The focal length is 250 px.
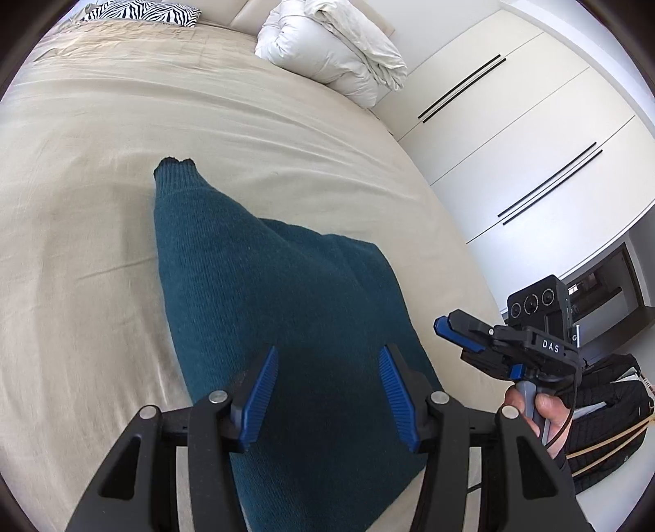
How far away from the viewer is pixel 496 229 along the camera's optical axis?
1234mm

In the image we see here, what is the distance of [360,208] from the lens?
1.238 ft

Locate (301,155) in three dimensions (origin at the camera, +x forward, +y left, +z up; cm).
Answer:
(35.3, 4.0, 19.5)

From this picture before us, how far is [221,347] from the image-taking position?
107 millimetres

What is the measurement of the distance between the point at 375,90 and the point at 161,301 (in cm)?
118.0

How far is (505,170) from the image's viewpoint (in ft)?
3.67

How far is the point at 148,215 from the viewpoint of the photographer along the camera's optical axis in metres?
0.15

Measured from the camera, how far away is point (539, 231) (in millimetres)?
1025

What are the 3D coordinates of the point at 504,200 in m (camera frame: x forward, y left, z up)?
(1.162, -1.054, 0.483)

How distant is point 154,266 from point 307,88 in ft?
2.59

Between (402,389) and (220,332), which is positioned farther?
(220,332)

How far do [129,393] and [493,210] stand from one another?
65.50 inches

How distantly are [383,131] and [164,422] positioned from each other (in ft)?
3.71

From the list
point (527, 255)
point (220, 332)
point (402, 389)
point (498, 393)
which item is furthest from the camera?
point (527, 255)

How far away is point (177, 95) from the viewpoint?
241mm

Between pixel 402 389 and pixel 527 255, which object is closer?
pixel 402 389

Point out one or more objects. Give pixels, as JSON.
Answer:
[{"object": "teal sweater", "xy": [287, 311]}, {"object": "beige bed sheet", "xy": [82, 205]}, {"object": "crumpled white duvet", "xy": [332, 49]}]

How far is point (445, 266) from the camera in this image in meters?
0.51
